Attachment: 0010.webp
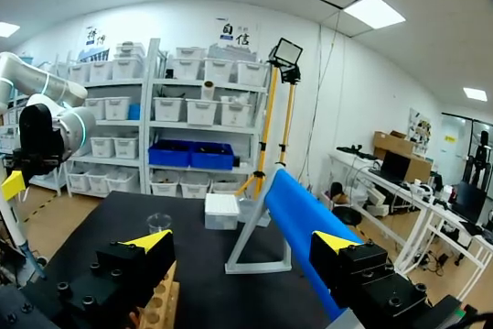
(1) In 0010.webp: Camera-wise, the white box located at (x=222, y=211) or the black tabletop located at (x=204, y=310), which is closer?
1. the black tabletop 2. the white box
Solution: 1
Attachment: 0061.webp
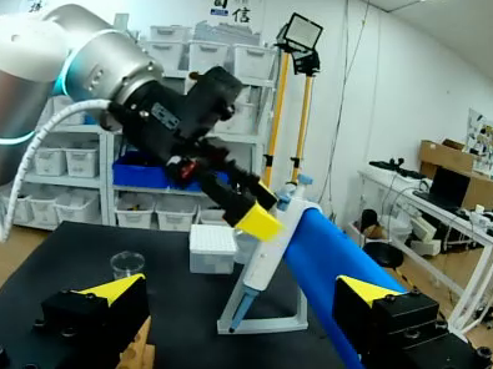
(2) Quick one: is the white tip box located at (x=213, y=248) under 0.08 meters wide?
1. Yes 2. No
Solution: 2
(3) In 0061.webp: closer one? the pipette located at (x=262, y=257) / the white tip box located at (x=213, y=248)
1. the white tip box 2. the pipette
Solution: 2
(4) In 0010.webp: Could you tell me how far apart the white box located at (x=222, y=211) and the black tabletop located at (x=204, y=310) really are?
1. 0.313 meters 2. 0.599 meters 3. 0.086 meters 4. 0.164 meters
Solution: 1
